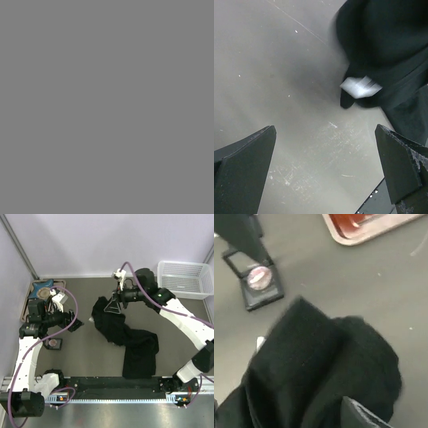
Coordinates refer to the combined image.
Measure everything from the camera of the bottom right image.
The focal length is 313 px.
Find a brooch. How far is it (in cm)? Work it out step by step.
Pixel: (259, 276)
Opposite edges: (251, 287), (268, 268)
Size in the image = √((268 - 251)² + (287 - 268)²) = 25 px
True size ≈ 4.5 cm
Distance = focal length × true size / size in the image = 313 × 4.5 / 25 = 56.3 cm
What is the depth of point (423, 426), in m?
0.397
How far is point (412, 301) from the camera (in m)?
0.457
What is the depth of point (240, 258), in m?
0.591
